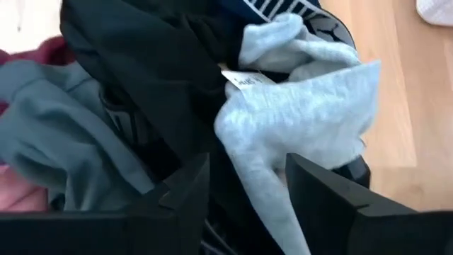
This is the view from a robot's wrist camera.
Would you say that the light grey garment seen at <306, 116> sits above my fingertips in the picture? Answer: Yes
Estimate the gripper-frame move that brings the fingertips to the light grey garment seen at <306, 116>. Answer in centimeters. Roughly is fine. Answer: Right 3 centimeters, then up 2 centimeters, then forward 2 centimeters
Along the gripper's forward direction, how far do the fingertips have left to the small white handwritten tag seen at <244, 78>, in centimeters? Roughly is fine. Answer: 6 centimeters
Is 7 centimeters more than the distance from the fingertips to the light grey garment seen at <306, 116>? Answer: Yes
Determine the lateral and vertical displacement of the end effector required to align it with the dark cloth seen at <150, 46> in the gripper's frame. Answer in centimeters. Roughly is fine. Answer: Left 5 centimeters, then up 5 centimeters
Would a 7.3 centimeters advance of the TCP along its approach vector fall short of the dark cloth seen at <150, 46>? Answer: No
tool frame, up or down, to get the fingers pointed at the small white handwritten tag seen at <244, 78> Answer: Up
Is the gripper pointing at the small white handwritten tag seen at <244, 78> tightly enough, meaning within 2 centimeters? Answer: No
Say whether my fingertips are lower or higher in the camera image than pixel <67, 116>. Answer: Lower
